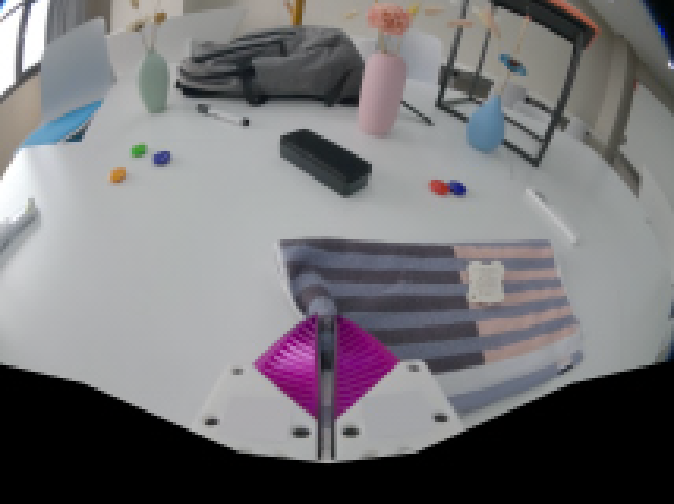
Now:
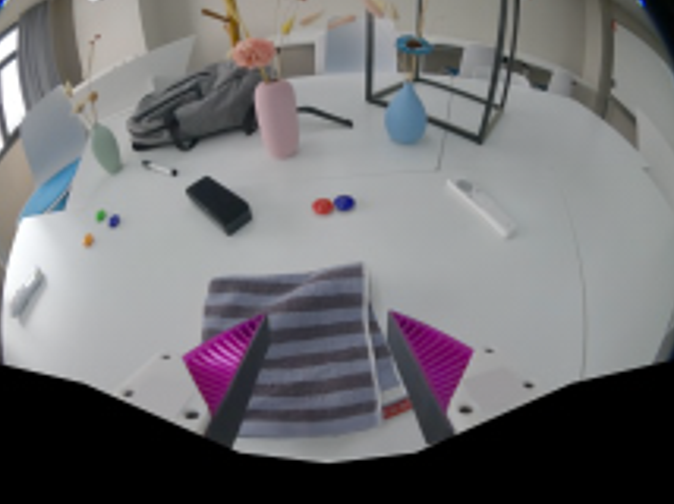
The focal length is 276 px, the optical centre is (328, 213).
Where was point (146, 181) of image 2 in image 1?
[204, 125]
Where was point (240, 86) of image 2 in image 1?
[333, 54]
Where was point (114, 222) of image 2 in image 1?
[162, 159]
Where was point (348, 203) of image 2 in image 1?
[459, 188]
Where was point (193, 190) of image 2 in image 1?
[292, 139]
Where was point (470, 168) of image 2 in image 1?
[536, 184]
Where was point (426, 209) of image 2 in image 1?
[518, 209]
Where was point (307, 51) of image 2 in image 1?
hidden
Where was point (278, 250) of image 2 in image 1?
[406, 221]
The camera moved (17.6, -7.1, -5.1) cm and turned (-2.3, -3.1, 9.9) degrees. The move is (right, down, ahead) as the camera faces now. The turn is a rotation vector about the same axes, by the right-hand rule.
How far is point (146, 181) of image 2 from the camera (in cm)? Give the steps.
Match in image 1: (204, 125)
Lens distortion: too large to triangulate
Depth by eye: about 51.6 cm
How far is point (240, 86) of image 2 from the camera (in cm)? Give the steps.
Match in image 1: (333, 54)
Lens distortion: too large to triangulate
Depth by eye: about 56.3 cm
